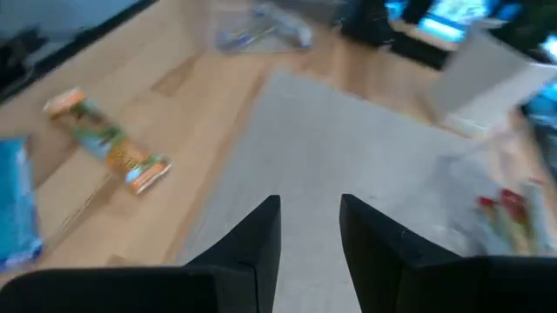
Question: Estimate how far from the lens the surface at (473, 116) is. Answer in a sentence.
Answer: That's 44.6 centimetres.

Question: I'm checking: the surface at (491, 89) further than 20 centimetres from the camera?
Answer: yes

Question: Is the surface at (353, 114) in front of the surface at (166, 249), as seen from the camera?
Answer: no

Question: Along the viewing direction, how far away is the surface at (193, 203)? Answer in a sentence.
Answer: It's about 27.8 centimetres away.

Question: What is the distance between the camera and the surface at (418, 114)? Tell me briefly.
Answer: Estimated at 47.7 centimetres.

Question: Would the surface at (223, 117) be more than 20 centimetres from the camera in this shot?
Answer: yes

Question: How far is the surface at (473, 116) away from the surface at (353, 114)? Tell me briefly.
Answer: 19.6 centimetres

